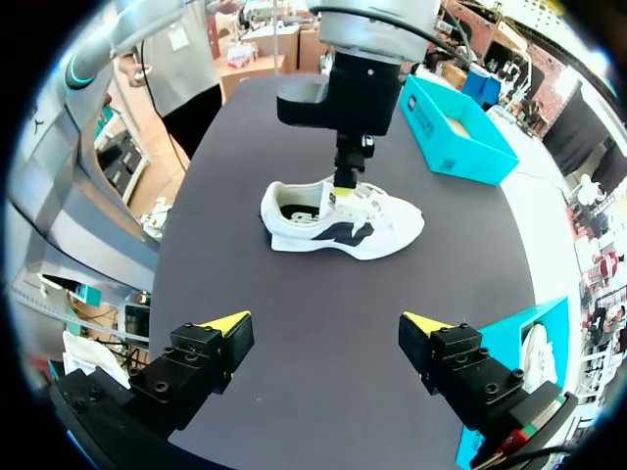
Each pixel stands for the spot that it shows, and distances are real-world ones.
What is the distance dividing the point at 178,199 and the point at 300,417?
20.47 inches

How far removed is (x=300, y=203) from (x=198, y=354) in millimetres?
302

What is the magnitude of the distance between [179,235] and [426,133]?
2.191 ft

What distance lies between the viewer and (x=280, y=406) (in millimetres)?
253

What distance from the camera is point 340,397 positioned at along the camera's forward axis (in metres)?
0.269

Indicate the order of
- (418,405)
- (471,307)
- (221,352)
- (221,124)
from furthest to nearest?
(221,124) → (471,307) → (418,405) → (221,352)

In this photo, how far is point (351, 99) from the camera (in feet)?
0.489

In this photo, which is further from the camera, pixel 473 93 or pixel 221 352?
pixel 473 93

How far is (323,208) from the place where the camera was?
0.985 ft

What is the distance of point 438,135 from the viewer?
42.2 centimetres

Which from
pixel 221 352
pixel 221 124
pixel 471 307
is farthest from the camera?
pixel 221 124

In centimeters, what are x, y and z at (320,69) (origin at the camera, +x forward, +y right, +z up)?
(211.8, -8.5, 237.2)

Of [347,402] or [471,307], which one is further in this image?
[471,307]

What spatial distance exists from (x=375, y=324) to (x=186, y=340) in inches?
12.31

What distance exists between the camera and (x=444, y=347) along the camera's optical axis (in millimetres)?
63

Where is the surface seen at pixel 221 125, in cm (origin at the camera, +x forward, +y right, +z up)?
(50.7, -32.6, 35.7)

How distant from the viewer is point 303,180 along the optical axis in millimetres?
432

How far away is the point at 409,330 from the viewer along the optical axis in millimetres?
98

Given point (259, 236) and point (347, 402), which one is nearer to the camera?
point (347, 402)

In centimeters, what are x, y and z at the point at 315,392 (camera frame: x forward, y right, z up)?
(27.0, -1.8, -24.6)

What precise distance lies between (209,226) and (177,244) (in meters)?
0.083

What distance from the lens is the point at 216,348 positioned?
0.069 meters

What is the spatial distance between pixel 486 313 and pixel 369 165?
44.5 cm
